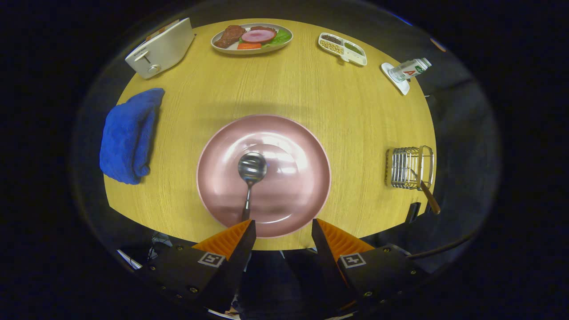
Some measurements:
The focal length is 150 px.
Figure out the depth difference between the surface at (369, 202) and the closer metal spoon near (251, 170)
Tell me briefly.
Depth difference is 2.8 inches.

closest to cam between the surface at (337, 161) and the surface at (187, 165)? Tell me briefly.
The closer one is the surface at (187, 165).

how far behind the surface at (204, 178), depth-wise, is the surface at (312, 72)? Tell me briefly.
Looks like 2.5 inches.

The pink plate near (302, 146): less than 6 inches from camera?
No

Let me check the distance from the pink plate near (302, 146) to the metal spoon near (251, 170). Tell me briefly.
3.7 inches or so.

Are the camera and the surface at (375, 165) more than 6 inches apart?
Yes

